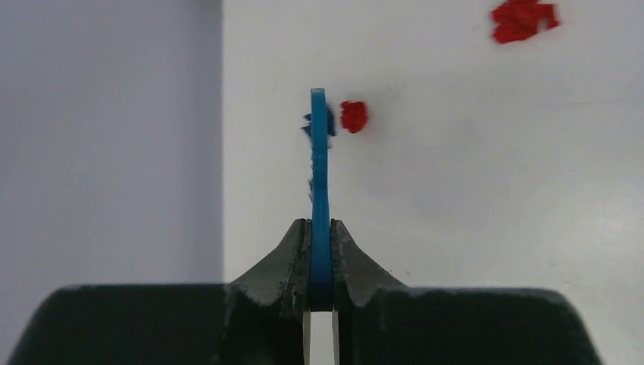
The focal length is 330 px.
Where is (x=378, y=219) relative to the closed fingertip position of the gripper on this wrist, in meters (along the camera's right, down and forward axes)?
(0.054, 0.020, 0.228)

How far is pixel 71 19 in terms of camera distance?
40.5 centimetres

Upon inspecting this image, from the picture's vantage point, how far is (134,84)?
45.8 centimetres

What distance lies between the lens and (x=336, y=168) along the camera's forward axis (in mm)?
403

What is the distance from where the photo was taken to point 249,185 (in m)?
0.483

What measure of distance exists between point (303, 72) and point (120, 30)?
26.6 cm

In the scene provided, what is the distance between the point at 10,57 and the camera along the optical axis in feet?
1.207

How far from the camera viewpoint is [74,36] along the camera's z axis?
41.0 centimetres

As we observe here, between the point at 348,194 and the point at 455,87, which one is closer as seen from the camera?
the point at 455,87

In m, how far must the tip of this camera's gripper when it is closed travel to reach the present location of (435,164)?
0.223

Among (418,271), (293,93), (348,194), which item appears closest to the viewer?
(418,271)

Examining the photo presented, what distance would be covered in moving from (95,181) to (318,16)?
361 millimetres

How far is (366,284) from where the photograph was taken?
7.8cm

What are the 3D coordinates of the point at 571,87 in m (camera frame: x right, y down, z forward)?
(0.202, -0.082, 0.278)

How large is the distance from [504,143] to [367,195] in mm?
151

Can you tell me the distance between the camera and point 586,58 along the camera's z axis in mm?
272

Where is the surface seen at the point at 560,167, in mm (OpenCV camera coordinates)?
(198, -15, 285)

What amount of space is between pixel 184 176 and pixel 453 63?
0.407 metres

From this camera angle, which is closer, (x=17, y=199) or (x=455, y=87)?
(x=455, y=87)

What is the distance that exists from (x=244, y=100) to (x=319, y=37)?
145 mm

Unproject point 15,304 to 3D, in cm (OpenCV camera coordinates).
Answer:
(-37.4, 14.0, 37.9)

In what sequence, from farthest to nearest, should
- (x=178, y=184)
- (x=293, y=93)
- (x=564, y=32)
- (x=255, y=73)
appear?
(x=178, y=184), (x=255, y=73), (x=293, y=93), (x=564, y=32)

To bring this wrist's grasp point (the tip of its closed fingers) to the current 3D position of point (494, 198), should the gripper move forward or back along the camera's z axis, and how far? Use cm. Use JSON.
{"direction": "forward", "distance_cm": 16.5}

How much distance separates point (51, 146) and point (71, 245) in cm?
12.7

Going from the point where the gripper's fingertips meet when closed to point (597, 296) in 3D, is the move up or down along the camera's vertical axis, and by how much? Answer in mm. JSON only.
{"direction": "down", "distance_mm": 75}

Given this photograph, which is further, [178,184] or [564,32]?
[178,184]

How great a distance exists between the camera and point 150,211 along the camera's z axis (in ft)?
1.566
